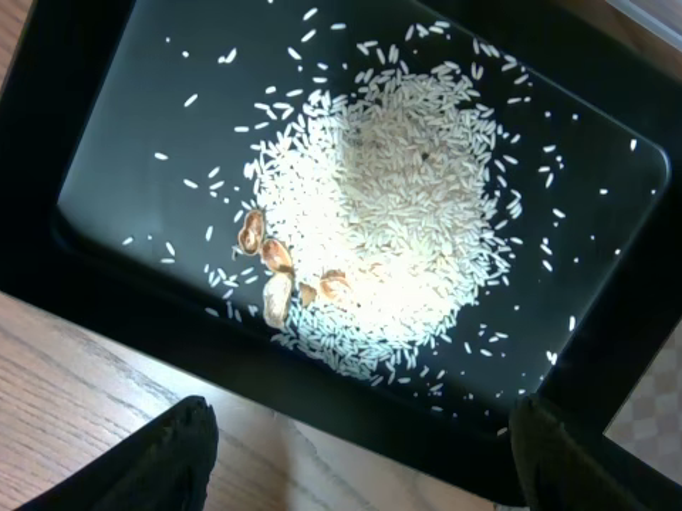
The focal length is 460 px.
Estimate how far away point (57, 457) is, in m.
0.234
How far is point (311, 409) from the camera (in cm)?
19.8
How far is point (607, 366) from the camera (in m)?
0.214
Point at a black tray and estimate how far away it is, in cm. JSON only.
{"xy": [46, 227], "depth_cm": 20.3}
